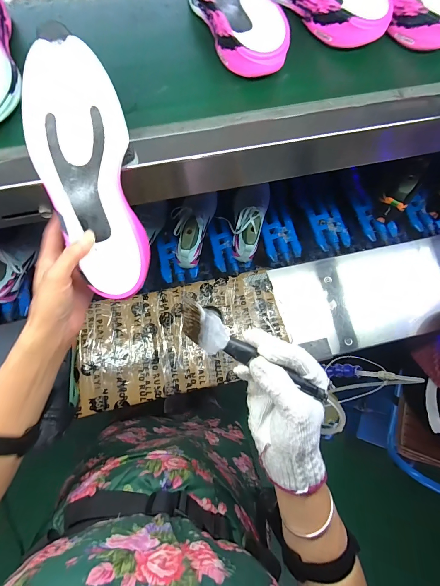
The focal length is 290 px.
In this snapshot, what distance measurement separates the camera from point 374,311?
5.236 ft

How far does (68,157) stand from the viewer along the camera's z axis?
1.020 ft

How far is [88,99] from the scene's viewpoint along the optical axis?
30.0 centimetres

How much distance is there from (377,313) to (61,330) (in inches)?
64.25

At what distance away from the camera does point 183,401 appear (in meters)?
1.186

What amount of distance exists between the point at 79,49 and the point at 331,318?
3.796 ft

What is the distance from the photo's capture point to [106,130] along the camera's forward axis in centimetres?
31.2

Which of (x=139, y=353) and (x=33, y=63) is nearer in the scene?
(x=33, y=63)

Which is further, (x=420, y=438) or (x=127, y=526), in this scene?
(x=420, y=438)

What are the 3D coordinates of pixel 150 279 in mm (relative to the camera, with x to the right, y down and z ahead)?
(-207, -41, 861)

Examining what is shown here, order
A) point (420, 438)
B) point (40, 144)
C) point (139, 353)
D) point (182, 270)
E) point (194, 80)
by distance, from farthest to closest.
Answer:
1. point (420, 438)
2. point (182, 270)
3. point (139, 353)
4. point (194, 80)
5. point (40, 144)

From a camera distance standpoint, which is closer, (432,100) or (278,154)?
(432,100)

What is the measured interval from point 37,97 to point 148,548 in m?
0.426

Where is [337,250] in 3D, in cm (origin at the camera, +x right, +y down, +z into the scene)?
(31.8, -11.3, 78.3)

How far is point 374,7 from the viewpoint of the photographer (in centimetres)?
37.5

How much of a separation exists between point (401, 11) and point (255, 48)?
21.9 centimetres

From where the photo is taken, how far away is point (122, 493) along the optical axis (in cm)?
36.1

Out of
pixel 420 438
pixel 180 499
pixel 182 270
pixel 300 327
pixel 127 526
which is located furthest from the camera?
pixel 300 327

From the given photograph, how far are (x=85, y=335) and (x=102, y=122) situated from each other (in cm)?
48.1

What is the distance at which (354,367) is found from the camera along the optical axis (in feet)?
1.785

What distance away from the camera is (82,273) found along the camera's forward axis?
1.055 ft

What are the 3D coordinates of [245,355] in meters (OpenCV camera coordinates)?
(0.023, 0.058, 0.267)

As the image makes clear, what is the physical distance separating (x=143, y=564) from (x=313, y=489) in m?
0.165
